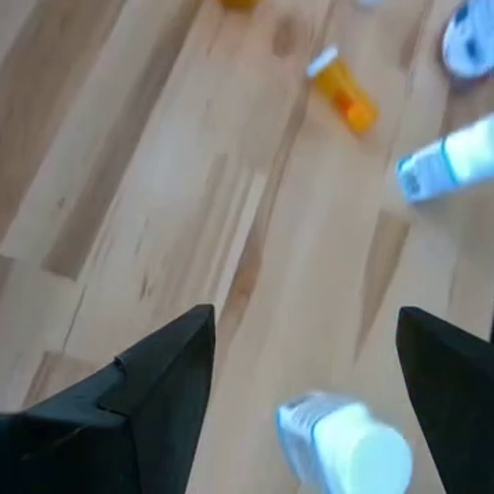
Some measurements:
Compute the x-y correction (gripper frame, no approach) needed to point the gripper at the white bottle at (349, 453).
Right 2.8 centimeters and down 12.3 centimeters
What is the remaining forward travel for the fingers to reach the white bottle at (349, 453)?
8.4 centimeters
